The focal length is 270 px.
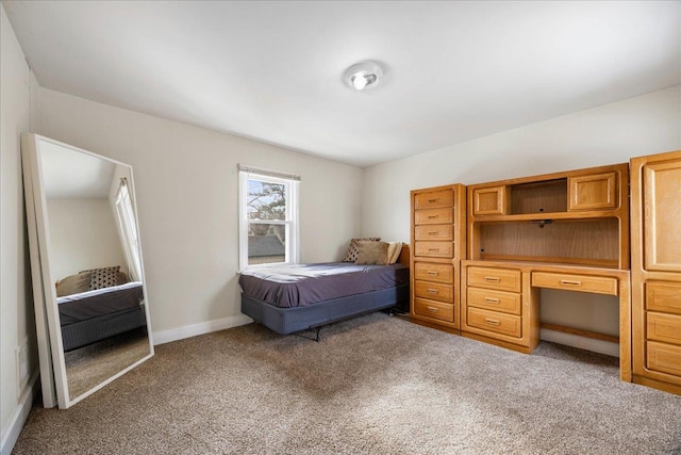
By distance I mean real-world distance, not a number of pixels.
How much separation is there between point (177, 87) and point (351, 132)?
1.75 metres

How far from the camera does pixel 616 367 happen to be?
2248mm

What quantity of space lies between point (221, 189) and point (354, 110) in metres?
1.77

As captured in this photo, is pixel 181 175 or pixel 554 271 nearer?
pixel 554 271

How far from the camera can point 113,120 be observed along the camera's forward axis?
8.36 ft

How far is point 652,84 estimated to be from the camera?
2223mm

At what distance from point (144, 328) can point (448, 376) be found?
104 inches

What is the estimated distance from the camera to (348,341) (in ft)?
9.21

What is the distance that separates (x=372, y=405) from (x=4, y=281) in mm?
2167

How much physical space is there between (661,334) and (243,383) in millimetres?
3005

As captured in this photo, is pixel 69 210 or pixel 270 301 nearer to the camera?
pixel 69 210

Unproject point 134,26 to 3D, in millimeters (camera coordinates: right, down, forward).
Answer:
(-1175, -1147, 1568)

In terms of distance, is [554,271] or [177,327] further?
[177,327]

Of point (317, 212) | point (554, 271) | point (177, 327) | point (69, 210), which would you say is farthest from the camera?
point (317, 212)

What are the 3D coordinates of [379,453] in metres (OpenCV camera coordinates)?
(0.19, 1.11, 1.36)

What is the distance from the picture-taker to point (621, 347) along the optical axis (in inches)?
81.5

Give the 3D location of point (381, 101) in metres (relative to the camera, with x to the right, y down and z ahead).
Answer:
(0.37, -1.12, 2.46)

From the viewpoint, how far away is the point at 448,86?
2217 millimetres

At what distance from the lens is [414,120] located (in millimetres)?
2879

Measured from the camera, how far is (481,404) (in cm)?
176

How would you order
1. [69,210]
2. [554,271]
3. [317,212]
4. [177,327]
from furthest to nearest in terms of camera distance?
[317,212], [177,327], [554,271], [69,210]

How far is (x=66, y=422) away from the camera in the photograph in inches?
62.9

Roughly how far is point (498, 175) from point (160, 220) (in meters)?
3.75
